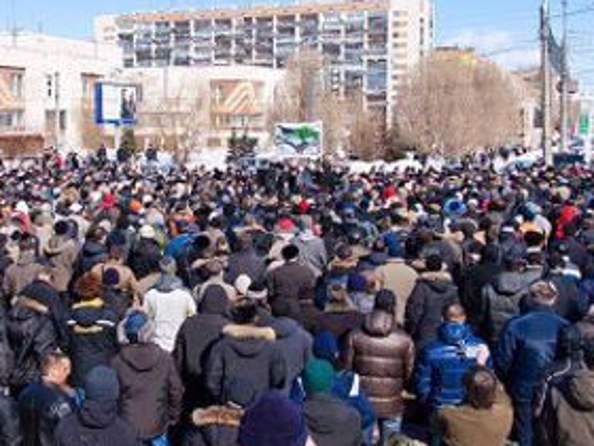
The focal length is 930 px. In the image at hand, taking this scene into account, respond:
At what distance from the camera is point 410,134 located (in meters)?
53.8

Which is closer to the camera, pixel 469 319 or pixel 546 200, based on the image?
pixel 469 319

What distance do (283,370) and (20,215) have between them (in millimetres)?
8638

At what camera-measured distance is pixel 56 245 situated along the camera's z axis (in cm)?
999

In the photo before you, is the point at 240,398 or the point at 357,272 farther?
the point at 357,272

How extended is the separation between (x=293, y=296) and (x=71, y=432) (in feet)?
12.2

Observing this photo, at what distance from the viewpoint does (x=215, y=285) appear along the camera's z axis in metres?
7.50

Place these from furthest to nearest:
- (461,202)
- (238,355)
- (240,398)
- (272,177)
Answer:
(272,177)
(461,202)
(238,355)
(240,398)

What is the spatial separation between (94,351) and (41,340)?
18.7 inches

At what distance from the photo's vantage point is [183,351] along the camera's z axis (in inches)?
261

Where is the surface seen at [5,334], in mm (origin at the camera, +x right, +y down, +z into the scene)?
(-2222, 849, 7030)

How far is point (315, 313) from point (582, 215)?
21.2 feet

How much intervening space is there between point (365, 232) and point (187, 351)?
5.69 metres

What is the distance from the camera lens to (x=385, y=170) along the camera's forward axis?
31.0 metres

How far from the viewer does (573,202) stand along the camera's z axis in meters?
16.2

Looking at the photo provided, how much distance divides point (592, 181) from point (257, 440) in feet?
65.4

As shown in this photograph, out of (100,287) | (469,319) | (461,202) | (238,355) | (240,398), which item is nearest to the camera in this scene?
(240,398)

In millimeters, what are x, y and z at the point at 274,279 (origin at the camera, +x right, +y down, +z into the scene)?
(-202, 494, 8305)

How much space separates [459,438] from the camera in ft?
16.0

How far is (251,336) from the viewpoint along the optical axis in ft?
19.5

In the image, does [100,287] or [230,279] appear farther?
[230,279]

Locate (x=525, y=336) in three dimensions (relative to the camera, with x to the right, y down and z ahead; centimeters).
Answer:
(151, 75, 639)

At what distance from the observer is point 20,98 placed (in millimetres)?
74527
